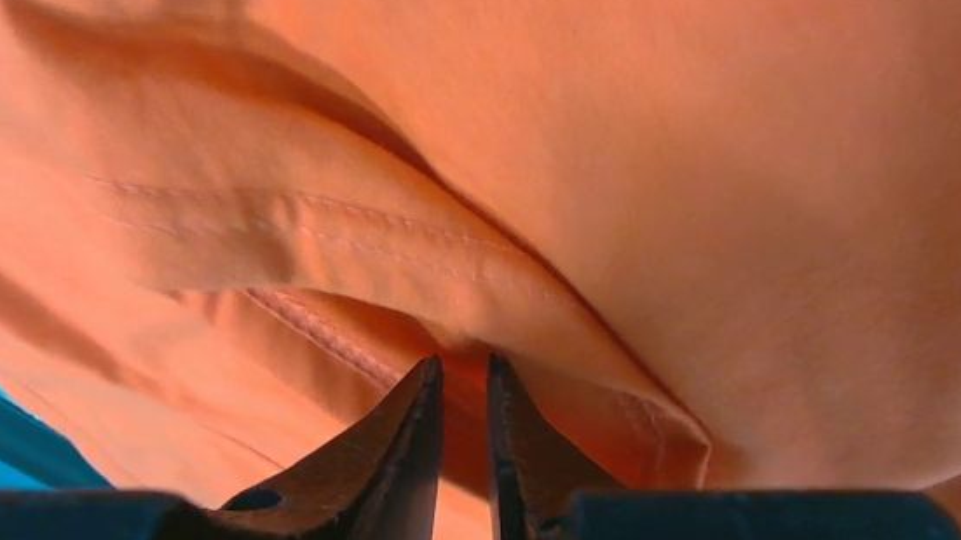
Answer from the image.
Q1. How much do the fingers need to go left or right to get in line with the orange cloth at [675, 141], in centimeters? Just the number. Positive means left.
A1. -3.4

